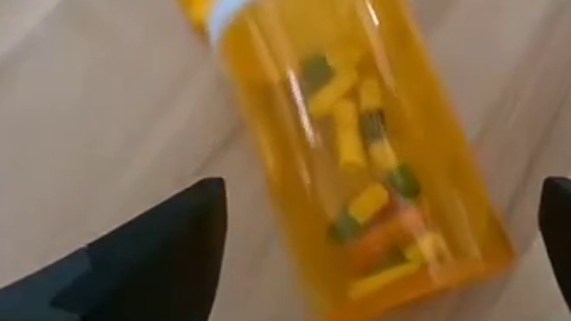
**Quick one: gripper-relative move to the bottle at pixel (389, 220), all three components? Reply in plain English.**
It needs 1 millimetre to the right, 3 millimetres down and 3 millimetres back.

